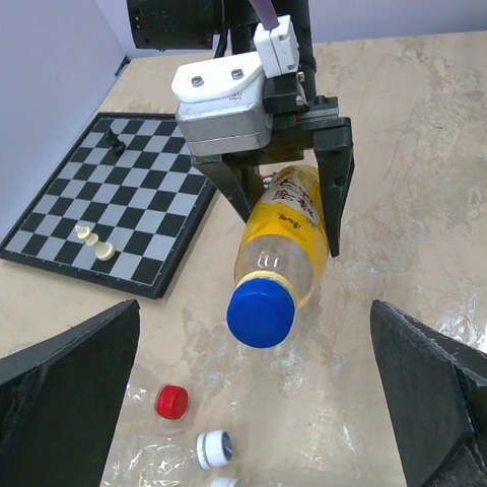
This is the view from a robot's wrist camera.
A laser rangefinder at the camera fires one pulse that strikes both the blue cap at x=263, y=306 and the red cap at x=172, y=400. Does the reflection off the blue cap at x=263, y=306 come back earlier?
yes
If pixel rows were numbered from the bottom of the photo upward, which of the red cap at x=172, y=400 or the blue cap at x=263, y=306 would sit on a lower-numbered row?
the red cap
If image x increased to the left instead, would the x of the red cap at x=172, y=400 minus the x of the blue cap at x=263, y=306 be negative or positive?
positive
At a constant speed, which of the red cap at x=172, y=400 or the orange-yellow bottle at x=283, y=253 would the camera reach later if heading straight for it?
the red cap
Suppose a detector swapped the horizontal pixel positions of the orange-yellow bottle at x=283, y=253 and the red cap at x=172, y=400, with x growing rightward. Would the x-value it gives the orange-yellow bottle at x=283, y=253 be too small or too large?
too small
